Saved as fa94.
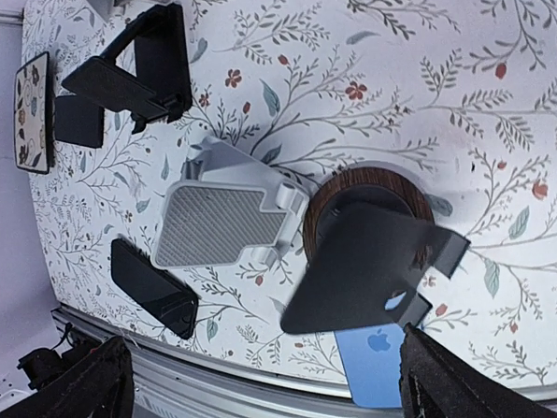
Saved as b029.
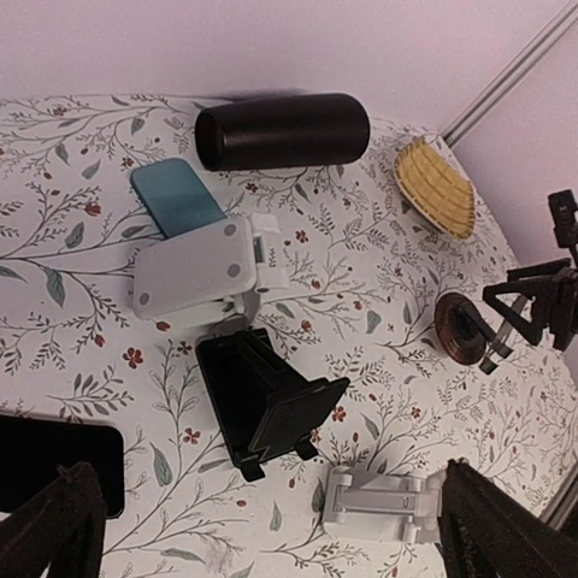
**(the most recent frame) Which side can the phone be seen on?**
left

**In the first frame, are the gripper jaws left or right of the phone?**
right

